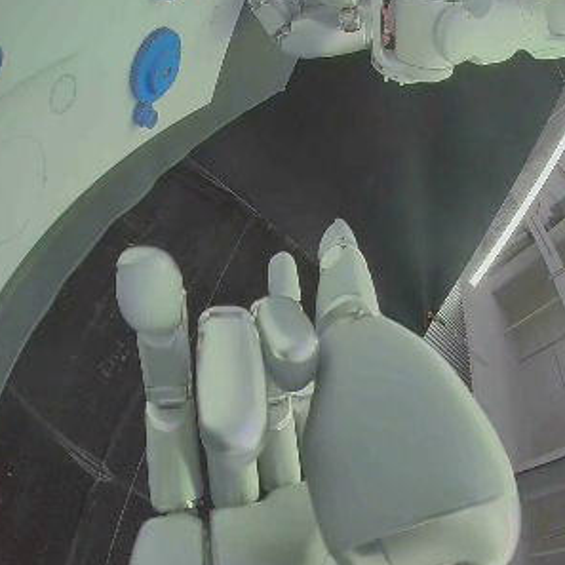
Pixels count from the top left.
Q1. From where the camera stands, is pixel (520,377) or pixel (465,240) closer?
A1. pixel (465,240)

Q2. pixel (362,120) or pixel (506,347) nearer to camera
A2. pixel (362,120)

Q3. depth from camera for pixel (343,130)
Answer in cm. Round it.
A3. 85 cm

